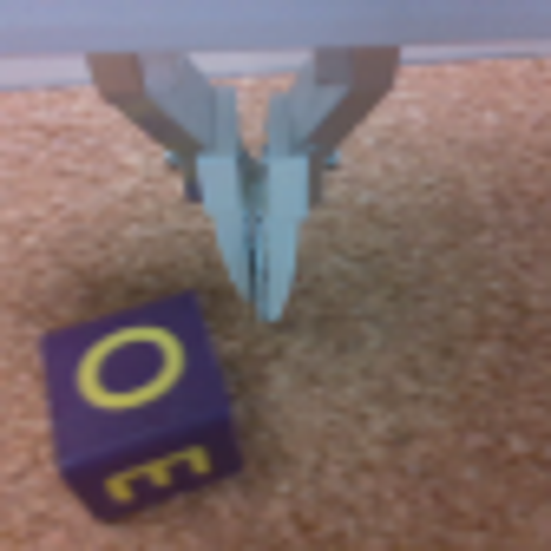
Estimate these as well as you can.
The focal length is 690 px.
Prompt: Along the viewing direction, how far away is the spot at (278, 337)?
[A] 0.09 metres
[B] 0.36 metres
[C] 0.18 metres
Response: C

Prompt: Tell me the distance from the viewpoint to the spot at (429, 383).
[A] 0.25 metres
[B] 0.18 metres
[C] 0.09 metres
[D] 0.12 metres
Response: B

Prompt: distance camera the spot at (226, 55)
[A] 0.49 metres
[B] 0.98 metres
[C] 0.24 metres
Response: C

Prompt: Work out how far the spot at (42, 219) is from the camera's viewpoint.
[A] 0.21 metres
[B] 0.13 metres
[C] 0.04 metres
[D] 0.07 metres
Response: A

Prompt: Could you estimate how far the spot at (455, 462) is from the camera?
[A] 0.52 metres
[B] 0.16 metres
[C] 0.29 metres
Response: B

